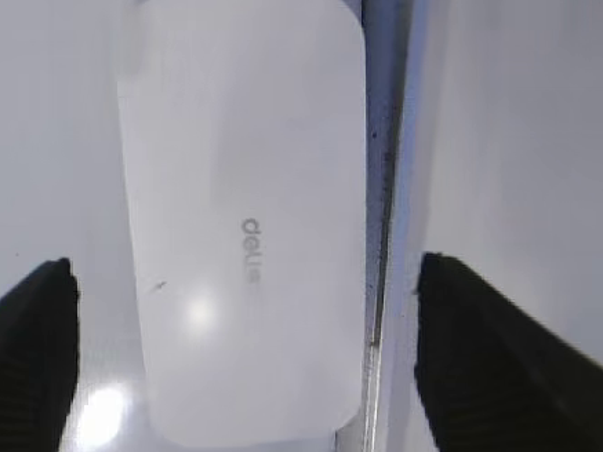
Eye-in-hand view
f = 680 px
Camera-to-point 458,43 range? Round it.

20 centimeters

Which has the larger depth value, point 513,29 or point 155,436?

Point 155,436

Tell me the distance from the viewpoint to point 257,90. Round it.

16 centimeters

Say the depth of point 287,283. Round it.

18 centimeters

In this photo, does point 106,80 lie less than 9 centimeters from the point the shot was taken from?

No

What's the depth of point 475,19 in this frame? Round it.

20 centimeters

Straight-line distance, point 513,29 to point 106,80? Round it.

12 centimeters

